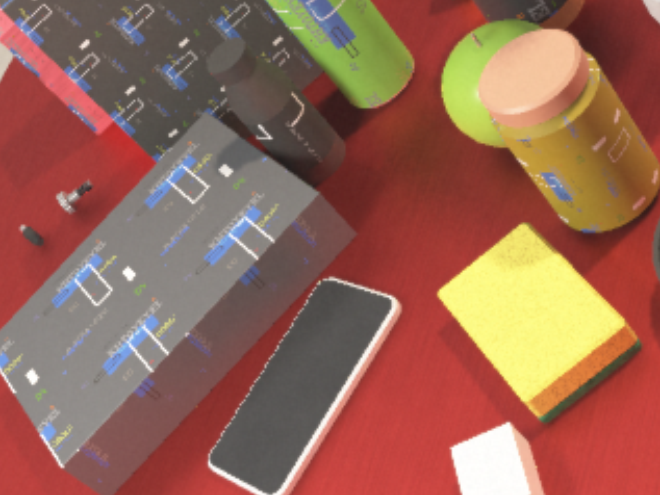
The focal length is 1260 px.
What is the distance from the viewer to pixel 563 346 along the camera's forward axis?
65.2 cm

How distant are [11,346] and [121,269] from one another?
0.100m

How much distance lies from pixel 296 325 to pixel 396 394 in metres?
0.093

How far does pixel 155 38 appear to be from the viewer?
86.7cm

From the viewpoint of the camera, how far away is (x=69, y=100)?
40.67 inches

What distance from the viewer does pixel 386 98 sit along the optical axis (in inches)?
34.30

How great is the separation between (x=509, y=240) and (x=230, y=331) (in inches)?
7.51

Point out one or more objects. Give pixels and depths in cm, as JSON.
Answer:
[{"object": "jar", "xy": [569, 129], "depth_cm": 64.9}, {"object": "phone", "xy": [302, 387], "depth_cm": 75.6}]

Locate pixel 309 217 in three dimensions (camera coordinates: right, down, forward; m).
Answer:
(-0.013, -0.019, 0.792)

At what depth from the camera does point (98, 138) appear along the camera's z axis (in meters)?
1.060

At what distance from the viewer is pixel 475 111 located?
2.449 ft

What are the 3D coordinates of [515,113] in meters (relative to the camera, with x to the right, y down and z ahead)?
(0.092, -0.067, 0.644)

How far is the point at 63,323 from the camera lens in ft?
2.801

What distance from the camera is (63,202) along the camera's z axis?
100.2cm
